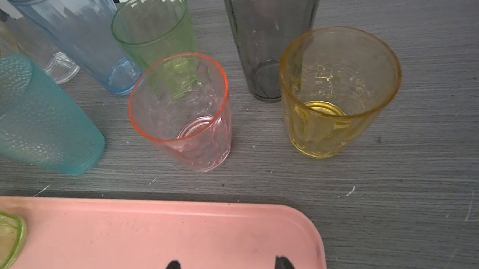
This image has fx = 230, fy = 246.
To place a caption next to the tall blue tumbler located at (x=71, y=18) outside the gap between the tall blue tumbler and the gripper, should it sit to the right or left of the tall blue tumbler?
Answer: Left
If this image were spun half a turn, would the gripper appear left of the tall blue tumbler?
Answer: Yes
